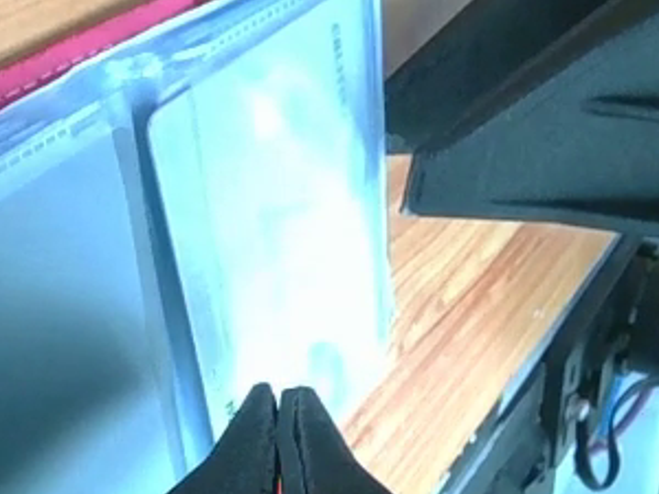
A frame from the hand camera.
Could you check which is nearer to the camera, the spot at [102, 323] or the spot at [240, 299]? Tell me briefly.
The spot at [102, 323].

Depth to the spot at [409, 53], please. Tell me briefly.
Its depth is about 8.8 inches.

Checking: how far is the spot at [556, 209] from my camera right now? Tell me briefly.
Roughly 7.3 inches.

What is the Euclidean distance between the spot at [354, 16] and the spot at [556, 209]? Tell me briefly.
Around 2.1 inches, point to point.

What's the camera's distance to the spot at [14, 376]? Tell me briefly.
It's about 5.0 inches away.

